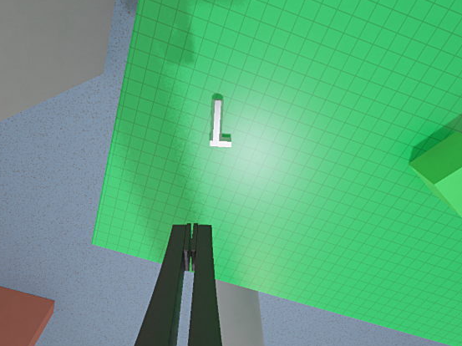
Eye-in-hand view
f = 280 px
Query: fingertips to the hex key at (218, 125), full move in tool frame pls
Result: Right: 1.3 cm, up: 0.7 cm and forward: 11.5 cm.
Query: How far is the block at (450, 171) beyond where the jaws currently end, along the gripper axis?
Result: 8.5 cm.
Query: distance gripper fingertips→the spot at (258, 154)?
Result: 13.2 cm.
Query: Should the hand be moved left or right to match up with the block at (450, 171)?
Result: Right.
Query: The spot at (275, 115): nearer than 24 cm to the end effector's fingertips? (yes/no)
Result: Yes.
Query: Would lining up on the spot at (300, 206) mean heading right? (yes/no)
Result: Yes.
